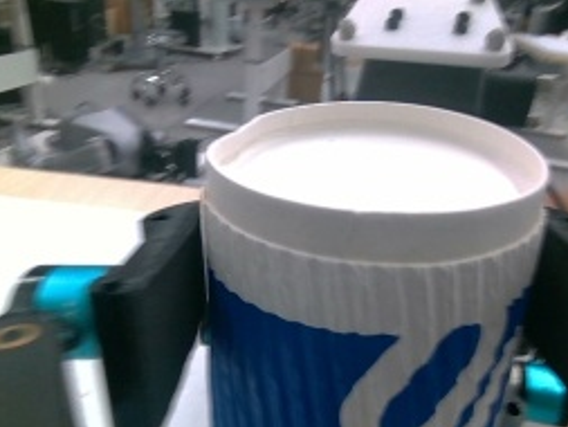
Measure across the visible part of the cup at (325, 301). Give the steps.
Actual size ~ 5.2 cm
Edge pixels: (209, 301), (519, 301)
Size in the image = 519 - 209 = 310 px
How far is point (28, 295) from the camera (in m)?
0.080
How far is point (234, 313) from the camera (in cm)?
8.1
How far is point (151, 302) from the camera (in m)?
0.074
